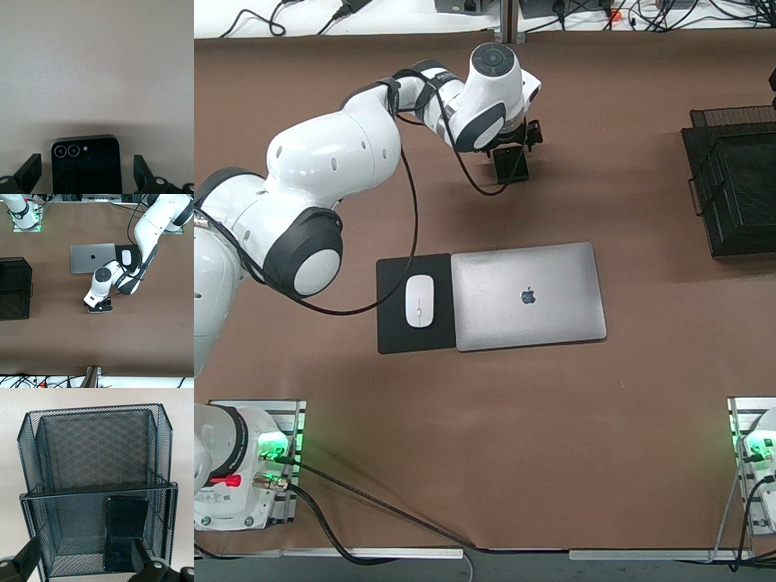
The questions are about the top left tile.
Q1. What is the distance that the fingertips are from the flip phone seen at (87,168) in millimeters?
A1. Around 13 millimeters

